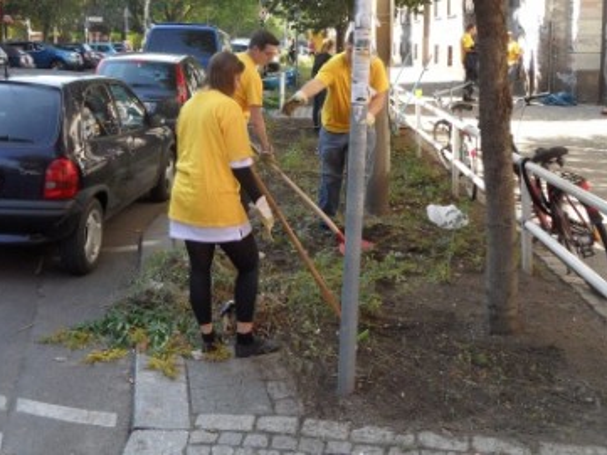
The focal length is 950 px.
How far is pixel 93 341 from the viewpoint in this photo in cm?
542

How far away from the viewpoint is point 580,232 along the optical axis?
6.30 meters

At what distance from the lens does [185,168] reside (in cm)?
477

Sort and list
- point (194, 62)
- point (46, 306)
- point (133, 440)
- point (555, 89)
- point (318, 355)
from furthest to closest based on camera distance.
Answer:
point (555, 89) → point (194, 62) → point (46, 306) → point (318, 355) → point (133, 440)

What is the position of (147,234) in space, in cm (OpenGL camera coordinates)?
(-136, -6, -824)

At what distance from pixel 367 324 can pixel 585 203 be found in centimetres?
141

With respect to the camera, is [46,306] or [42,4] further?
[42,4]

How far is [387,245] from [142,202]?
135 inches

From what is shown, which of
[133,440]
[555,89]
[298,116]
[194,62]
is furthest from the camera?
[555,89]

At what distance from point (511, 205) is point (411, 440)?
5.25 feet

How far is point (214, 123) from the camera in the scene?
466 cm

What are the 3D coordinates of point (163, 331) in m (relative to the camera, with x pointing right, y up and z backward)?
(-0.80, -0.60, -5.44)

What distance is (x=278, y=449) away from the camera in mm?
4040

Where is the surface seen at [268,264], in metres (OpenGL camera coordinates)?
(-0.25, -0.27, -6.86)

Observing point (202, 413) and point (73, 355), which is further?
point (73, 355)

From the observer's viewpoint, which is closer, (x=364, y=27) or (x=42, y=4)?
(x=364, y=27)

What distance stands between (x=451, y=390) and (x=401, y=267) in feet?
6.97

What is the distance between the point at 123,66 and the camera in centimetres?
1280

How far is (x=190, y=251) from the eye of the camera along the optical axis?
4.89 meters

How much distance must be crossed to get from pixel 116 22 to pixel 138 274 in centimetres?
6746

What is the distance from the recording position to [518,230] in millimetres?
7269

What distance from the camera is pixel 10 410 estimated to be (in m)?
4.46

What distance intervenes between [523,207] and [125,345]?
113 inches
